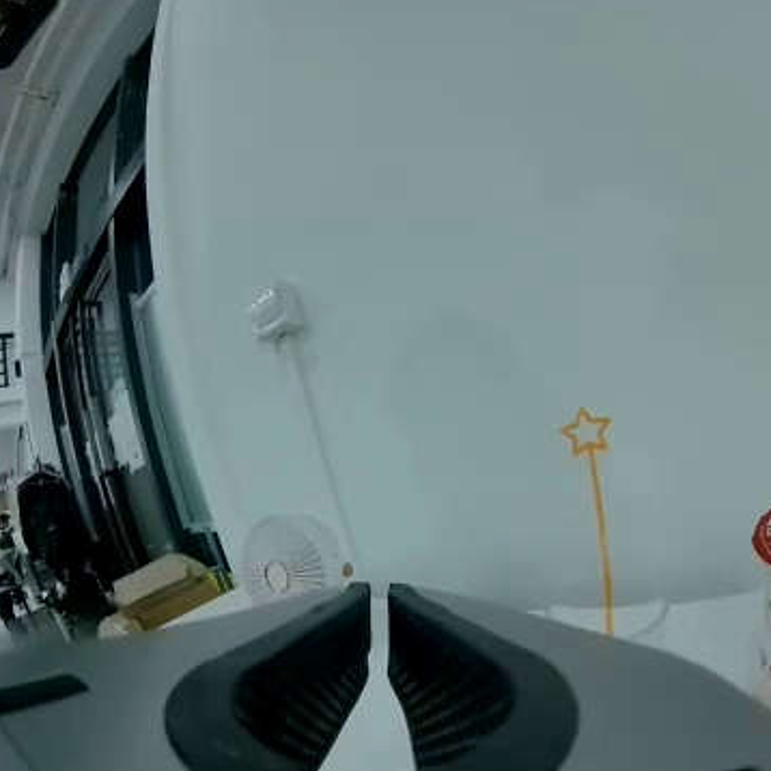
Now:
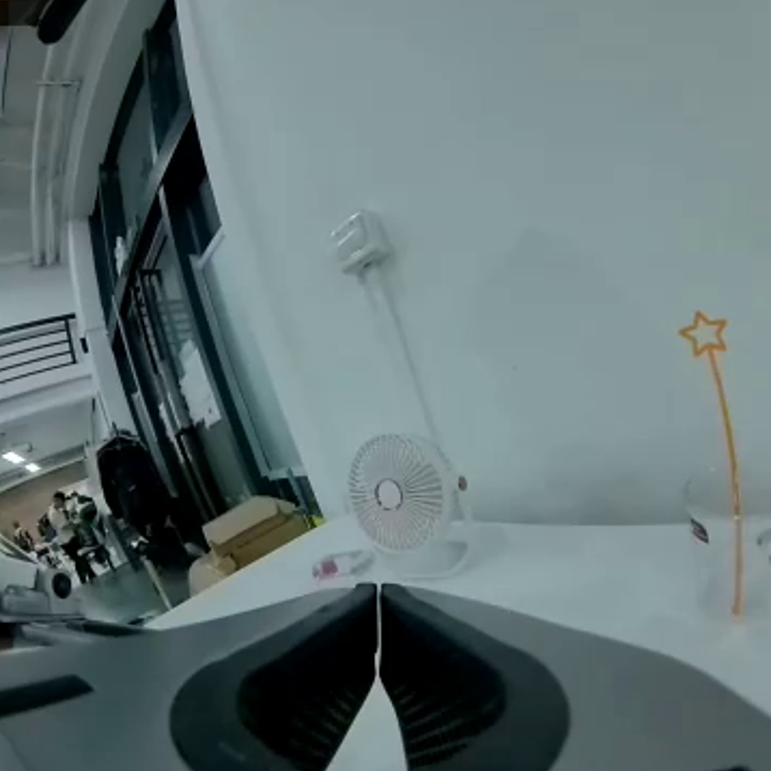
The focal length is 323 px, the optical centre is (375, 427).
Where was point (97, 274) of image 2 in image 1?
[41, 296]
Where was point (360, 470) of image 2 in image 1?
[252, 549]
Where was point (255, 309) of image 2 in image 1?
[176, 364]
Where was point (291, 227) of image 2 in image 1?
[217, 287]
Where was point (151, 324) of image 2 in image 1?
[86, 355]
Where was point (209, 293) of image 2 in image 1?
[145, 334]
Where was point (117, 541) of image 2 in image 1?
[34, 583]
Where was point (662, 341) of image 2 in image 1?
[556, 427]
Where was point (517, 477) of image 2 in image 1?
[418, 553]
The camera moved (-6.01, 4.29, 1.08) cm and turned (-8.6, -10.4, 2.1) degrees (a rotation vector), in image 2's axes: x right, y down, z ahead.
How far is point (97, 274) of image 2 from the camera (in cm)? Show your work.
Match in image 1: (41, 296)
Lens distortion: too large to triangulate
Estimated depth ≈ 327.3 cm
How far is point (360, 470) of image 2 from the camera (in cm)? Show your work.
Match in image 1: (252, 549)
Lens distortion: too large to triangulate
Estimated depth ≈ 42.2 cm
